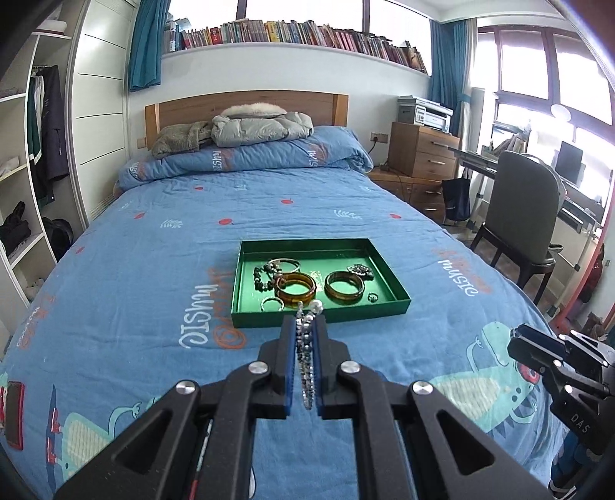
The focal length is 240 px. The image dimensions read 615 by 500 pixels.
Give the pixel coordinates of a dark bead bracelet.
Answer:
(260, 278)

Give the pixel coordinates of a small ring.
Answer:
(373, 297)

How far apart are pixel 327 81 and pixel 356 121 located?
1.398ft

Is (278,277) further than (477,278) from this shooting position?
No

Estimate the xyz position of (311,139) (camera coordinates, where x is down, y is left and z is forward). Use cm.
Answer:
(-73.1, -4.3, 131.4)

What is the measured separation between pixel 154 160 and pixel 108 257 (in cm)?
86.3

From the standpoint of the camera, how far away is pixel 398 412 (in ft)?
0.209

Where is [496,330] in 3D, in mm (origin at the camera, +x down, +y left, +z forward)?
(144, -388, 342)

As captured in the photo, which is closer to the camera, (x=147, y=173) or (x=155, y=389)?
(x=155, y=389)

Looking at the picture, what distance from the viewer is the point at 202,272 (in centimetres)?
46.5

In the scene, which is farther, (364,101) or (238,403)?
(364,101)

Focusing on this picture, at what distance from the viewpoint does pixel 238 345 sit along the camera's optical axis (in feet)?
1.073

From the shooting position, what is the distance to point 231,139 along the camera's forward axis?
1.137 m

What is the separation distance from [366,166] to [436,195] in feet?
2.710

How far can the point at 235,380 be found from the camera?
72mm

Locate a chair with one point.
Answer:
[523, 215]

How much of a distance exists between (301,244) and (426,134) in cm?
162.3

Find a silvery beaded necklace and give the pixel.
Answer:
(306, 369)

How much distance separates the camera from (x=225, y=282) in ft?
1.464

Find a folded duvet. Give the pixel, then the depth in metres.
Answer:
(246, 158), 1.203 metres

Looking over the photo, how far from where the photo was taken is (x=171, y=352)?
300 millimetres

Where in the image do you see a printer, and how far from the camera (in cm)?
(423, 112), 145.0 cm

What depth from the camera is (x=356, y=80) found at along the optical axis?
4.913 ft
